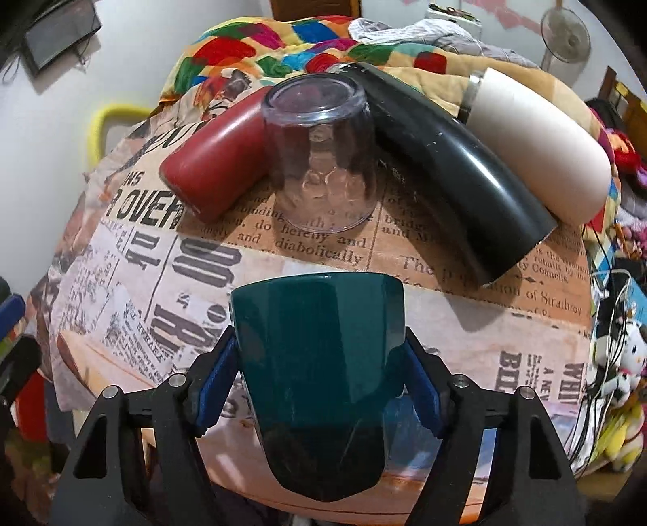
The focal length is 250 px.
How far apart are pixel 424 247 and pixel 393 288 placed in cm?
7.4

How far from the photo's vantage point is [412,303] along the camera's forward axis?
0.450ft

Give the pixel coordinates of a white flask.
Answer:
[538, 145]

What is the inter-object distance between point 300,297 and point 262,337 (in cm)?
2.1

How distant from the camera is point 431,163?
115 mm

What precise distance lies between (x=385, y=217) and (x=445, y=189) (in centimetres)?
5.4

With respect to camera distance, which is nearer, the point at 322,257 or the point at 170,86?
the point at 322,257

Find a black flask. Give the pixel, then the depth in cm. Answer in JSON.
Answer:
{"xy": [456, 174], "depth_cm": 10.6}

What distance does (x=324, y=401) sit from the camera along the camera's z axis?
0.258ft

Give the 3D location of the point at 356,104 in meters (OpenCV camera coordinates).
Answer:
(0.019, -0.076, 0.098)

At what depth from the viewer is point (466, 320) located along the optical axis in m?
0.128

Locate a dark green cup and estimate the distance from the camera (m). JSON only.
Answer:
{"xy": [320, 376], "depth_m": 0.079}

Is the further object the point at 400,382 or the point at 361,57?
the point at 361,57

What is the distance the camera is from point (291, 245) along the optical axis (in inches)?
6.41

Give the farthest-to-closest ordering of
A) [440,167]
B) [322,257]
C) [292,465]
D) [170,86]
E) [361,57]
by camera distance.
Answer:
[170,86] > [361,57] > [322,257] > [440,167] > [292,465]

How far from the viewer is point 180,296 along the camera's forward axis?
16.0 centimetres

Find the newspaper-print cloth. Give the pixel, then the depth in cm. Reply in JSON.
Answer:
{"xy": [464, 348], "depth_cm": 12.2}

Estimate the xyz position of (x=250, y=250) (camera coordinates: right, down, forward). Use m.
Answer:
(-0.044, -0.012, 0.166)

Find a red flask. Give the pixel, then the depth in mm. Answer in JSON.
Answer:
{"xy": [218, 162], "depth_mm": 141}

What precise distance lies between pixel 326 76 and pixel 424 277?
0.431 feet

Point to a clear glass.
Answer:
(320,158)

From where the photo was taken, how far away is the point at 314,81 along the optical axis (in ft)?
0.353

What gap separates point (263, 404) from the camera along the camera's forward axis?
85 mm
